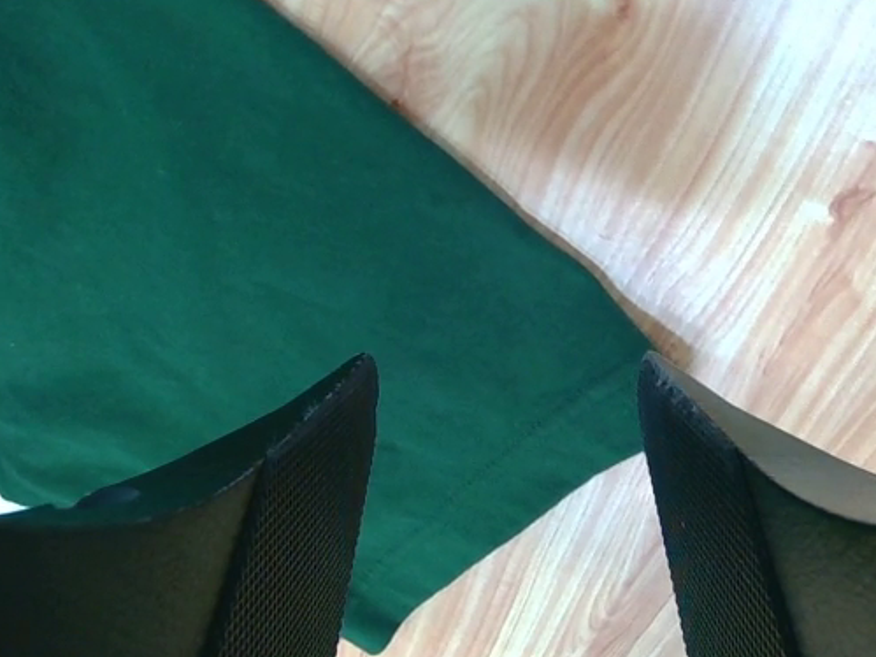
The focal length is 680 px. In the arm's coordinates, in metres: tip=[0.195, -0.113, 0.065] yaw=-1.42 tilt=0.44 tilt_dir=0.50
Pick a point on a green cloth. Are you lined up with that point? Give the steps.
Green cloth: pixel (202, 220)
Spot straight below the gripper: (539, 273)
Offset right in the picture ≈ -0.101 m
Offset up in the picture ≈ 0.011 m
Picture right, in the arm's axes = (cos(yaw), sin(yaw)) = (cos(-1.42), sin(-1.42)) = (0.150, -0.989)
Picture up, in the arm's axes = (-sin(yaw), cos(yaw)) = (0.989, 0.150)
Move = offset right × picture right + offset up × picture up = -0.101 × (0.150, -0.989) + 0.011 × (0.989, 0.150) = (-0.004, 0.102) m
Goal = tip + move = (0.195, -0.113) + (-0.004, 0.102) = (0.191, -0.011) m
Distance to move = √((-0.004)² + 0.102²) = 0.102 m
Lined up (within 0.02 m)? 0.102 ≥ 0.02, so no
